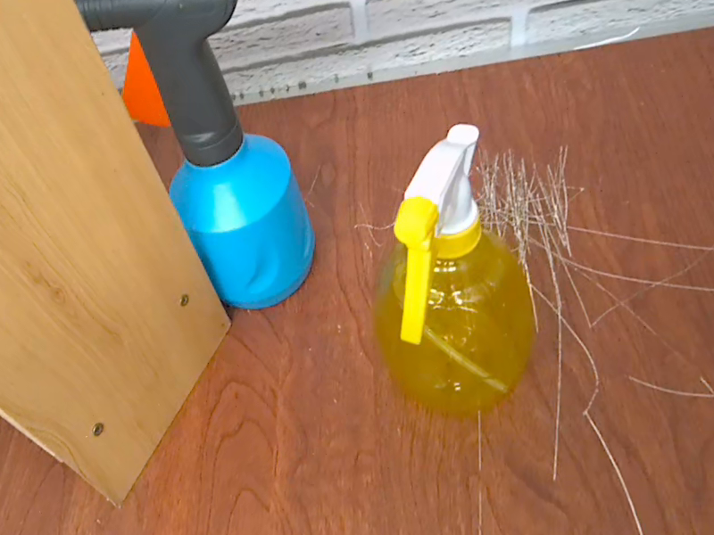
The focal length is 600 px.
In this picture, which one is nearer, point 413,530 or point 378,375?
point 413,530

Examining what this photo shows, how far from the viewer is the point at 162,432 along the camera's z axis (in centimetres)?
41.7

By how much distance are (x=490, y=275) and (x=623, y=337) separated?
0.450ft

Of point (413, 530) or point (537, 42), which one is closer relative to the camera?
point (413, 530)

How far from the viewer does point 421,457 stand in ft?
1.327

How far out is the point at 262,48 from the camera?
61.2 centimetres

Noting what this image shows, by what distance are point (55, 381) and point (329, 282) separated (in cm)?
23.4

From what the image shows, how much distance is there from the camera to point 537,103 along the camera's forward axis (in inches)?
22.27

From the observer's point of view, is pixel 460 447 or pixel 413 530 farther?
pixel 460 447

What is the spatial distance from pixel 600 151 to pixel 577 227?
75 mm

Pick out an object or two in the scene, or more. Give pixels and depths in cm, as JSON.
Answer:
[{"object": "translucent yellow spray bottle", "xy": [455, 319], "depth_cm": 35.2}, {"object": "blue pump sprayer", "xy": [242, 218], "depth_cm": 39.8}]

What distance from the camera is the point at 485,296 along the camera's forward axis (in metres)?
0.351

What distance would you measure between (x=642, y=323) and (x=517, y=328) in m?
0.108

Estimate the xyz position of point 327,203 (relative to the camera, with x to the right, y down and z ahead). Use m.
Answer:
(-0.030, -0.052, 0.531)

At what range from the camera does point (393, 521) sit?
384mm

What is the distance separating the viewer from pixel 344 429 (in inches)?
16.47

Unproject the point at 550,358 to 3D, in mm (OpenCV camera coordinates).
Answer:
(117, 54, 435)

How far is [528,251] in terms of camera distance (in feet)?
1.587
